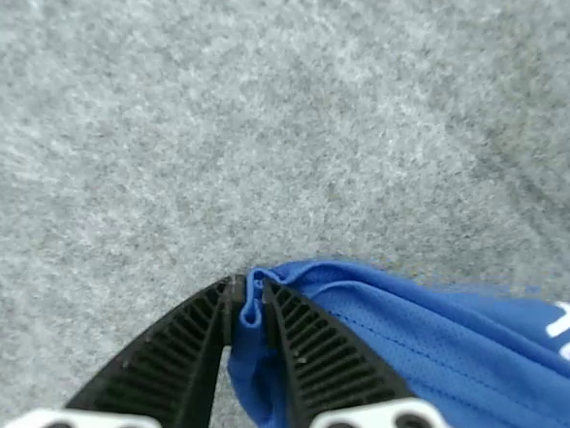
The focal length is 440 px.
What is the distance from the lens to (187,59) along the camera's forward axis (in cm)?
10.9

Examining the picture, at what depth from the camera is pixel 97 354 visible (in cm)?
13.0

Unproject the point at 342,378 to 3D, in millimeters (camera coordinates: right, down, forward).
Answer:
(11, 32, 87)

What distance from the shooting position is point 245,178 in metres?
0.118

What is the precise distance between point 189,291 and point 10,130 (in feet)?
0.207

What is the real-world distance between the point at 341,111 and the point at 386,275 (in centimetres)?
4.5

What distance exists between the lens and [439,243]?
0.406ft

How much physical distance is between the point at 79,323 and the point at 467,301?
11.0 cm

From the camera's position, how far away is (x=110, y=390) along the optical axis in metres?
0.082

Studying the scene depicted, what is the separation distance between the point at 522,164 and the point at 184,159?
8.9 centimetres

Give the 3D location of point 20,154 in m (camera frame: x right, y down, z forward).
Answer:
(-0.069, -0.015, 0.113)

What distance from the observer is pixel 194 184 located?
117 mm

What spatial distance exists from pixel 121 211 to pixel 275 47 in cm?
5.9

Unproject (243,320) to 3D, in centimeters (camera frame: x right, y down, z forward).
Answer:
(-1.0, 2.7, 11.1)

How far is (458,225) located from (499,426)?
57 millimetres

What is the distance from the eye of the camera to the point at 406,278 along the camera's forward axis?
0.126 meters

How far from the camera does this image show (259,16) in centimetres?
10.7

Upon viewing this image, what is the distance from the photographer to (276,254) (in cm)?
12.3
